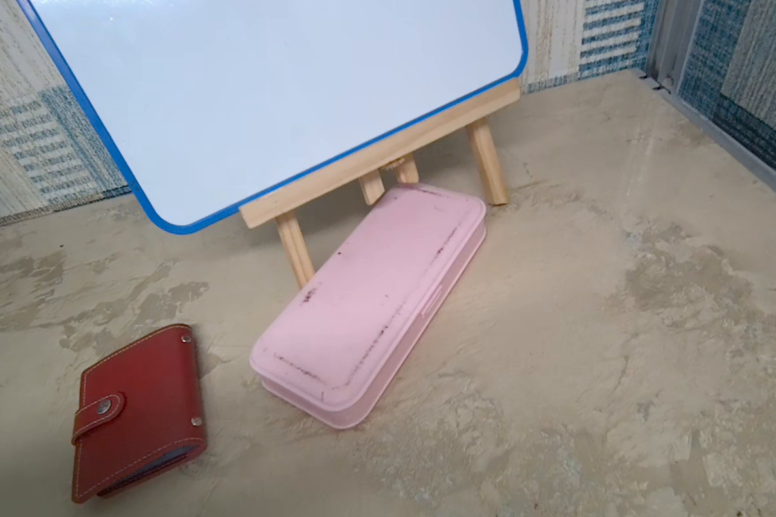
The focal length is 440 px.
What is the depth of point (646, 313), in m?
0.298
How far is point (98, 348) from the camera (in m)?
0.364
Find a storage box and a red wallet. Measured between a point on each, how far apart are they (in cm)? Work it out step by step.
Storage box: at (333, 348), depth ≈ 28.2 cm
Red wallet: at (142, 416), depth ≈ 28.9 cm
Offset in the image plane ≈ 13.4 cm
Depth offset = 28.9 − 28.2 = 0.7 cm
Straight-line distance = √(offset in the image plane² + depth offset²) = √(13.4² + 0.7²) = 13.4 cm
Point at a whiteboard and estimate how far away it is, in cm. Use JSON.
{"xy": [246, 57], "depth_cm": 27.6}
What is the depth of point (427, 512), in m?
0.242
